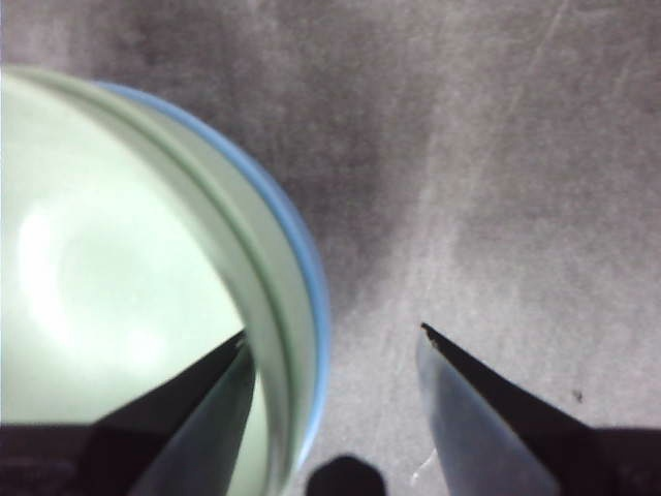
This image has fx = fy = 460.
Q: whether the point at [153, 143] is farther from the viewer than the point at [44, 423]
Reply YES or NO.
A: NO.
Q: Give me the range from the camera to the point at [186, 308]. Measure in metres.
A: 0.152
Q: Is the camera closer to the point at [109, 419] than to the point at [463, 213]? Reply YES or NO.
A: YES.
